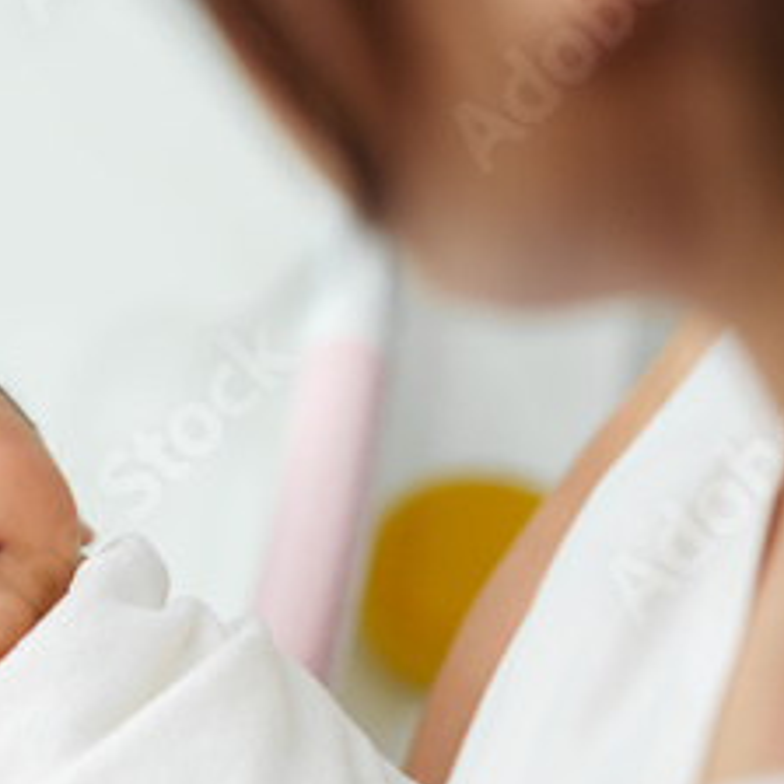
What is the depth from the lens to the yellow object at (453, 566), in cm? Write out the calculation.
Edge pixels: (518, 479), (395, 683)
Actual span parallel to the image plane ~ 11.7 cm
Apparent span = sqrt((518 - 395)**2 + (683 - 479)**2) = 238 px
Focal length ~ 1750 px
Distance = focal length * actual span / apparent span = 1750 * 11.7 / 238 = 86.0 cm
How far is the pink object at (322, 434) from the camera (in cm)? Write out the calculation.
Edge pixels: (370, 242), (291, 656)
Actual span parallel to the image plane ~ 19.4 cm
Apparent span = sqrt((370 - 291)**2 + (656 - 242)**2) = 421 px
Distance = focal length * actual span / apparent span = 1750 * 19.4 / 421 = 80.6 cm
